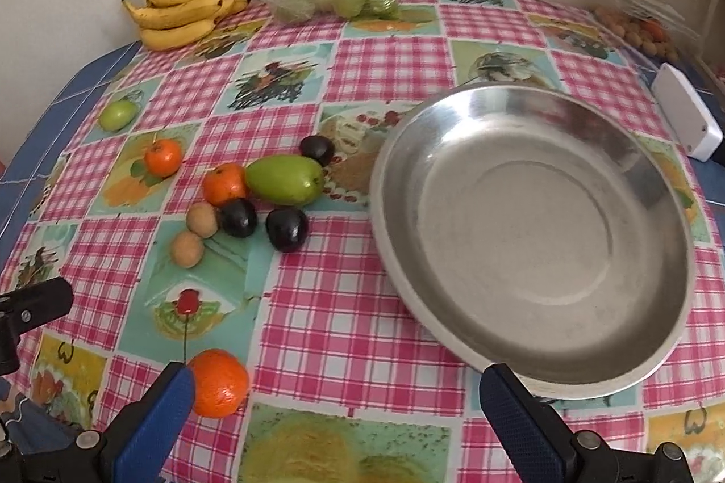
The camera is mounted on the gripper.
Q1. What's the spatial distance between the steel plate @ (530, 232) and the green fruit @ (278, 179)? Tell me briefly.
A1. My estimate is 17.0 centimeters.

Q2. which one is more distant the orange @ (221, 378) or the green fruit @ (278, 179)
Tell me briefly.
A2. The green fruit sits farther back.

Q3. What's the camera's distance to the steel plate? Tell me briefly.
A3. Roughly 20.1 centimeters.

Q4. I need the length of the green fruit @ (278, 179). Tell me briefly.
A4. Somewhere around 5.5 centimeters.

